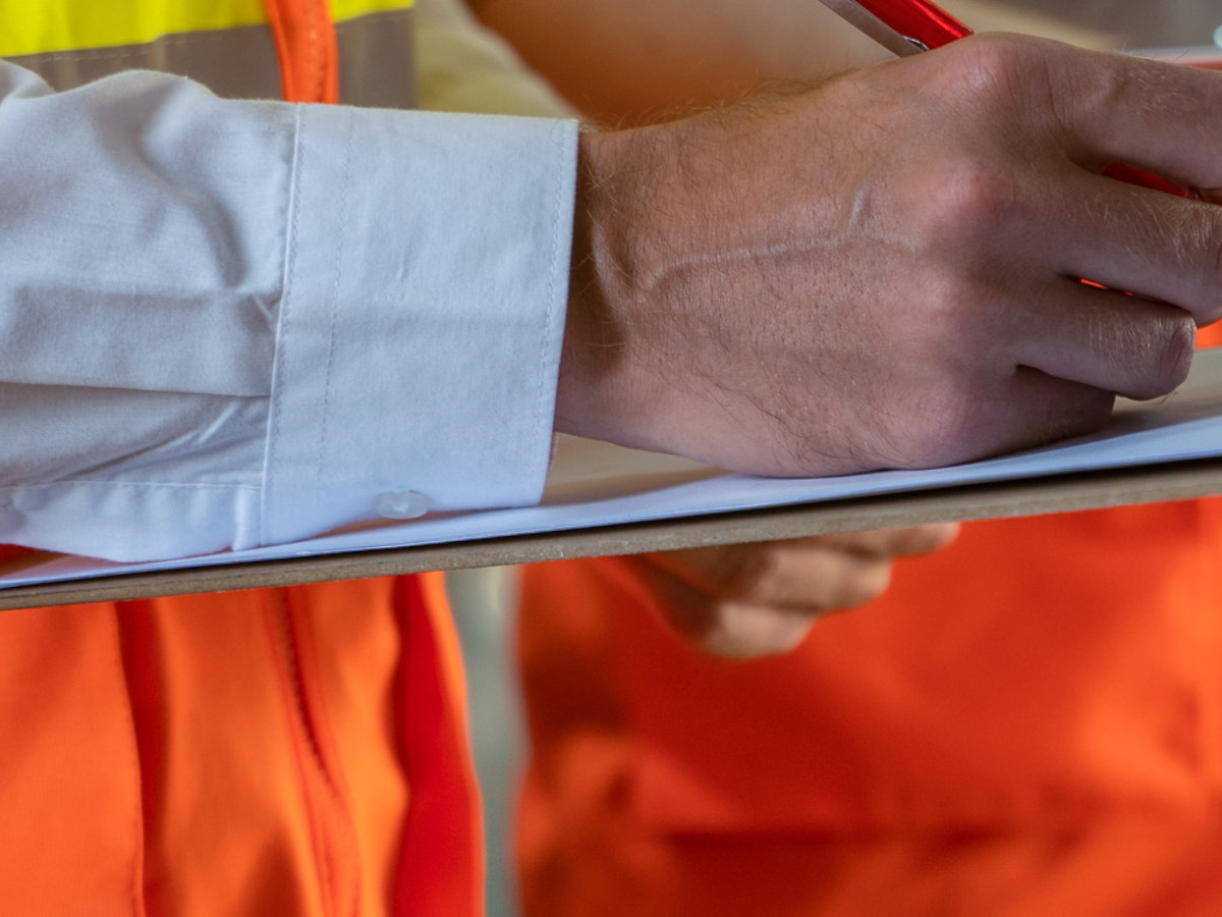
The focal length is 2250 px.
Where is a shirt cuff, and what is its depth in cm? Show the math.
Pixel: (417, 319)
Edge pixels: (368, 518), (465, 117)
Size in the image = √((465 - 368)² + (518 - 117)²) = 413 px
True size ≈ 6.7 cm
Distance = focal length × true size / size in the image = 2250 × 6.7 / 413 = 36.5 cm
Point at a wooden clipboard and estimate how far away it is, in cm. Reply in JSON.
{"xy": [834, 521], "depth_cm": 31.5}
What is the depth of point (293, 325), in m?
0.363
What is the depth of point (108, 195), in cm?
35.5
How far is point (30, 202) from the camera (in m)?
0.354
